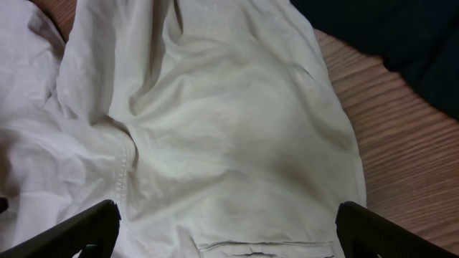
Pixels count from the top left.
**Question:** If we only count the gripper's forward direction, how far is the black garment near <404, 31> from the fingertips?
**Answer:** 144 millimetres

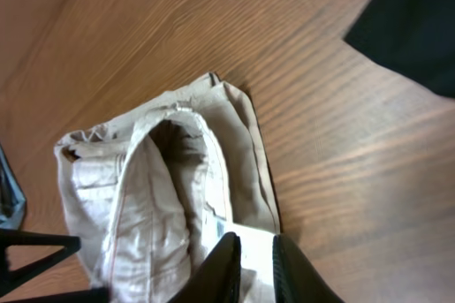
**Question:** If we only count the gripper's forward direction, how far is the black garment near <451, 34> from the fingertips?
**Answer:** 140 millimetres

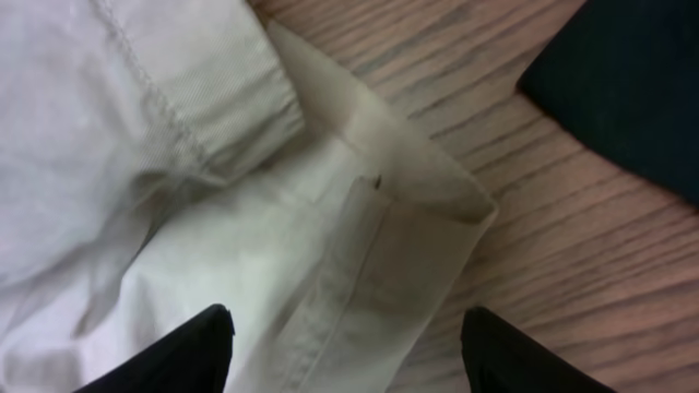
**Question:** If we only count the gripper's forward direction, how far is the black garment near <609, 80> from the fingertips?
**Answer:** 55 millimetres

